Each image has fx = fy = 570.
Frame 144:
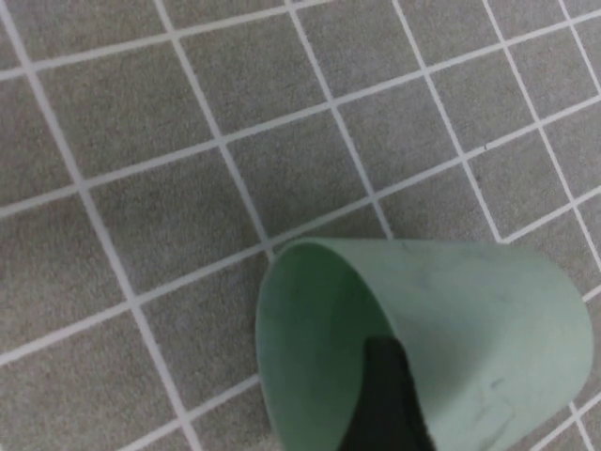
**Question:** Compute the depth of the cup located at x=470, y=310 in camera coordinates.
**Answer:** 5.9 inches

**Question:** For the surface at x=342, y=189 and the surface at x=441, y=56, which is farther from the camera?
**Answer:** the surface at x=441, y=56

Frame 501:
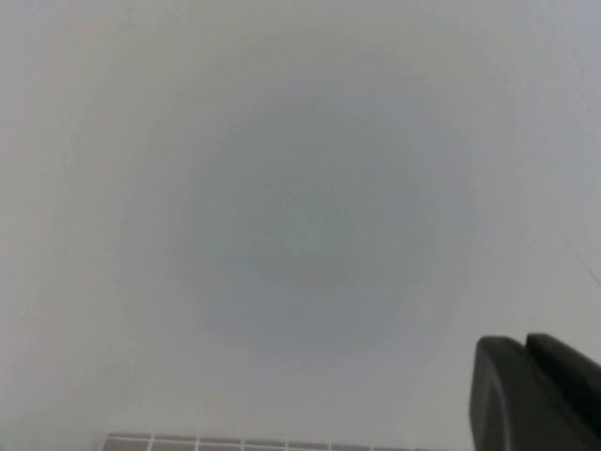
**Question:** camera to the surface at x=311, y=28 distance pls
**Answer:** 16.2 inches

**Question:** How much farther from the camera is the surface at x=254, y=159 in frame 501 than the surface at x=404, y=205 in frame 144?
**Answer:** 7.1 inches

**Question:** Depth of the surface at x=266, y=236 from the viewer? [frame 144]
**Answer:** 9.3 inches

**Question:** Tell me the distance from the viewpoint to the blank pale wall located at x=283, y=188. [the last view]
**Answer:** 18.1 inches

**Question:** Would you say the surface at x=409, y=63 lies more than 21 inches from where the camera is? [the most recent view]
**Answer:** no

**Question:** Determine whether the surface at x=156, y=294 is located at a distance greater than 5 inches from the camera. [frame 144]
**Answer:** yes

